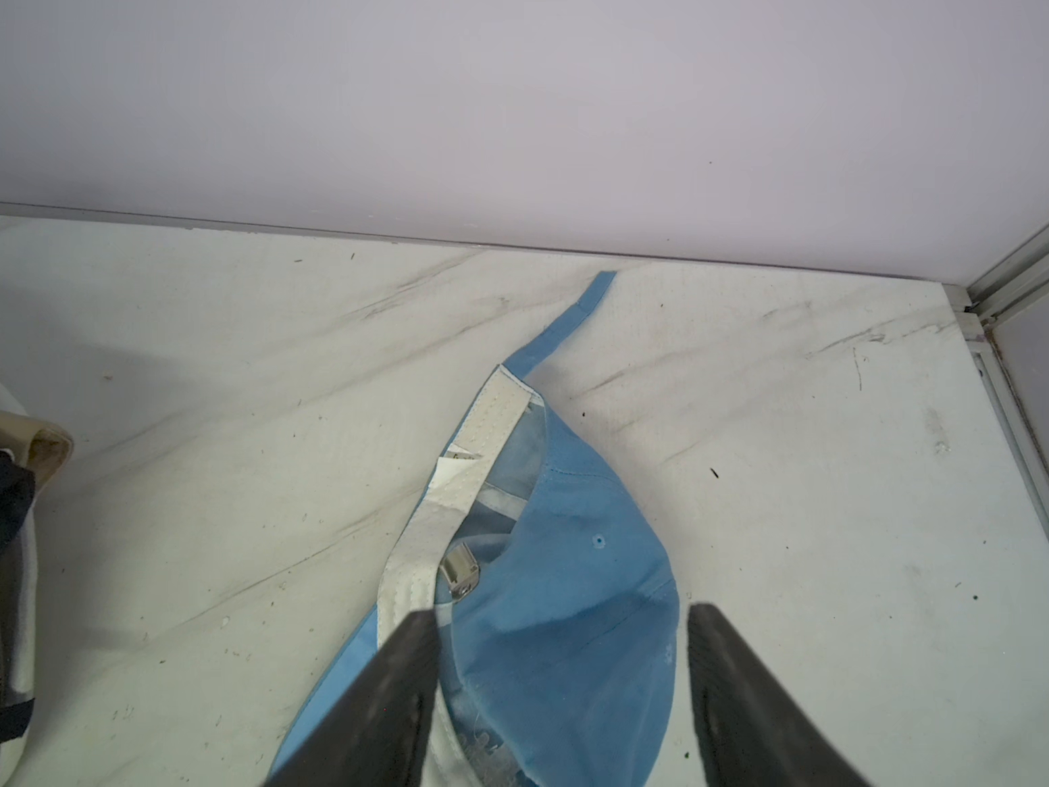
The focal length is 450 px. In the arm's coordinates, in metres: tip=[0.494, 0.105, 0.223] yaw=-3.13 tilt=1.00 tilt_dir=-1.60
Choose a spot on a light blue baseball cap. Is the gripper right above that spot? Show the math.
Light blue baseball cap: at (572, 608)
Where the gripper would land: (542, 650)
Error right in the image ≈ 0.014 m
Error up in the image ≈ 0.017 m
Image right, in the arm's axes = (cos(yaw), sin(yaw)) = (cos(-3.13), sin(-3.13)) = (-1.000, -0.012)
Image up, in the arm's axes = (-sin(yaw), cos(yaw)) = (0.012, -1.000)
Move = error right · image right + error up · image up = 0.014 · (-1.000, -0.012) + 0.017 · (0.012, -1.000) = (-0.014, -0.017) m
New position = tip + move = (0.494, 0.105) + (-0.014, -0.017) = (0.480, 0.088) m
Distance to move = √((-0.014)² + (-0.017)²) = 0.022 m
Lined up (within 0.02 m)? 0.022 ≥ 0.02, so no
